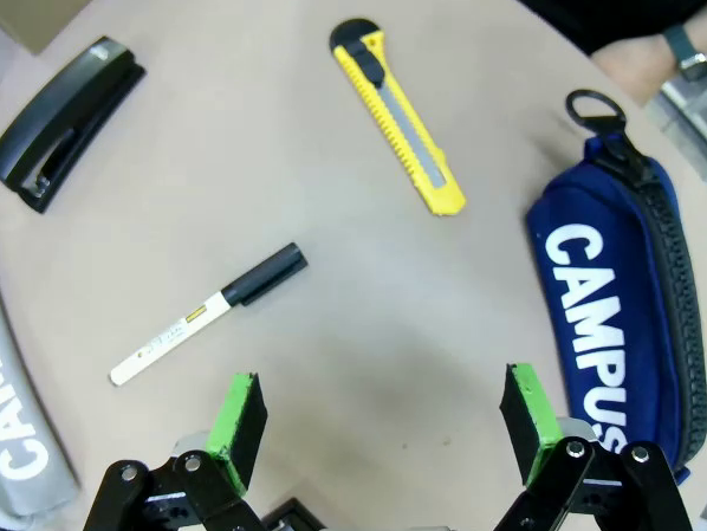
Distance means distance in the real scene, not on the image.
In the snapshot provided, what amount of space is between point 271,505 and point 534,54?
1.183 feet

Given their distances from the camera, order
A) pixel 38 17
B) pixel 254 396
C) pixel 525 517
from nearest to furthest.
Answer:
pixel 525 517, pixel 254 396, pixel 38 17

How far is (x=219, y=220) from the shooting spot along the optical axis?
245 millimetres

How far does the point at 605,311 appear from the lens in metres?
0.222

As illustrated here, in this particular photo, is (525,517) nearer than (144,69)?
Yes

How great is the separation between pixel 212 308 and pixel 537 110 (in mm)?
253

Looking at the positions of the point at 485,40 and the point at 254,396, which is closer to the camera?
the point at 254,396

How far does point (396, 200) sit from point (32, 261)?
0.790 ft

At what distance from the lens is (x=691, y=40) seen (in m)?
0.281

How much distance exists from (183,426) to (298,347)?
0.085 metres

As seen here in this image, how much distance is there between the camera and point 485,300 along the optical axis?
0.839 feet

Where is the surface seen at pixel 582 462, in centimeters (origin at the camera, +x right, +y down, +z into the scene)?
(5.2, 4.5, 8.1)

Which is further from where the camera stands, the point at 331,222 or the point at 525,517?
the point at 331,222

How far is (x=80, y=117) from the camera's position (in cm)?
21.9

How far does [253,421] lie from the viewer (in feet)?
0.399

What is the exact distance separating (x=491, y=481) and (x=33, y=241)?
337 millimetres

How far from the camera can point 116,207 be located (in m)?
0.239

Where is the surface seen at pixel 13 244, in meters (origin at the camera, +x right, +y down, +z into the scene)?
(-0.230, -0.015, 0.228)

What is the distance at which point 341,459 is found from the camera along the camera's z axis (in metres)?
0.237

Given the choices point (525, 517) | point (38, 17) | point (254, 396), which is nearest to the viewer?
point (525, 517)

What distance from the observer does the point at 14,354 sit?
8.69 inches

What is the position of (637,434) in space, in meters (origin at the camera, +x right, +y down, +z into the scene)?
(0.169, 0.100, 0.204)

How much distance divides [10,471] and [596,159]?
0.426 metres
